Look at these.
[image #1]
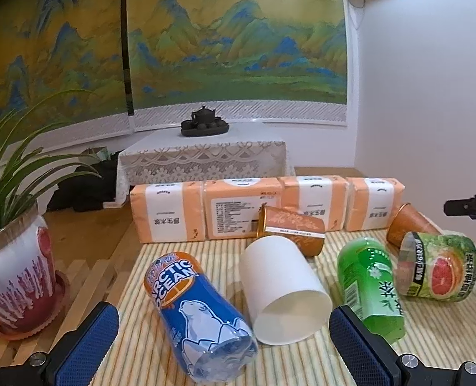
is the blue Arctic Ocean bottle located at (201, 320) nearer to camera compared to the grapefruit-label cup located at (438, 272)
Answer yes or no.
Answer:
yes
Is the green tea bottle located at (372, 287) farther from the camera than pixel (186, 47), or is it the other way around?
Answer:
pixel (186, 47)
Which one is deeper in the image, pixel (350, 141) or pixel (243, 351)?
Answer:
pixel (350, 141)
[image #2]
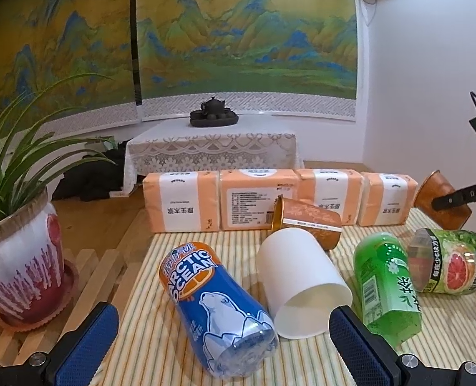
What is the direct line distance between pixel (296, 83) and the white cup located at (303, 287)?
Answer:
1.657 m
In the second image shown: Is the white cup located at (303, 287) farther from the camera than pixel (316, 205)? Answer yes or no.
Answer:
no
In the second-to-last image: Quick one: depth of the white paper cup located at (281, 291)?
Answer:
0.191 m
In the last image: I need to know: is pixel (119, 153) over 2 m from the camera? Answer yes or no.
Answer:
no
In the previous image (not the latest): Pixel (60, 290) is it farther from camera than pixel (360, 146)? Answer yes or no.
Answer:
no
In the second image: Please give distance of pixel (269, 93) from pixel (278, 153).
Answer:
0.768 m
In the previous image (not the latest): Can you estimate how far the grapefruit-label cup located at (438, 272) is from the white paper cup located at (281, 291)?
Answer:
0.193 m
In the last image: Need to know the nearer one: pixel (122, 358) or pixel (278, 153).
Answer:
pixel (122, 358)
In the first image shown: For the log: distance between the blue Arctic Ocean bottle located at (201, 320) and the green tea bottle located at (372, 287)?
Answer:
0.157 m
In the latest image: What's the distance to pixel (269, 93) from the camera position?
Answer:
1.615 m
